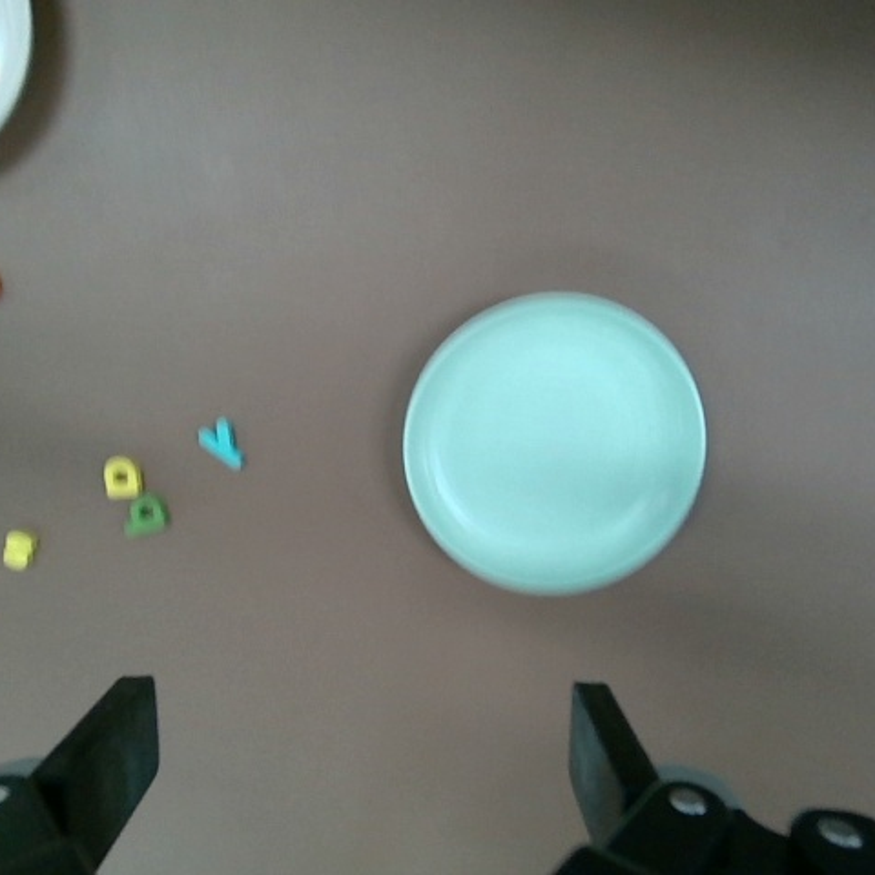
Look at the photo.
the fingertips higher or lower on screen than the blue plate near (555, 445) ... lower
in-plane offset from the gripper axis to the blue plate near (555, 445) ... 109 millimetres right, 19 millimetres up
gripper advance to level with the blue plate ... 325 millimetres
